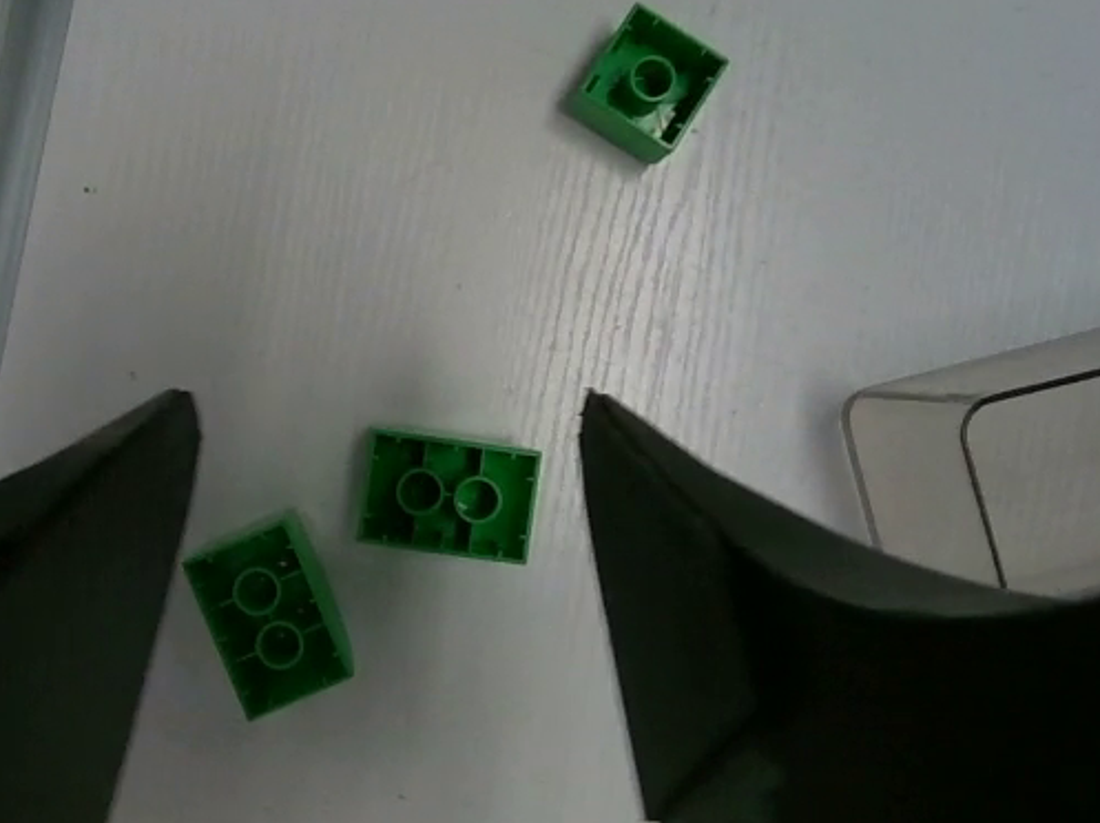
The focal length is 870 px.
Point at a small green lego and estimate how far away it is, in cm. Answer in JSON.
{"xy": [640, 94], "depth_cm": 24.5}
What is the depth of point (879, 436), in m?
0.262
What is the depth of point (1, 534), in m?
0.085
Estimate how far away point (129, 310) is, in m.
0.264
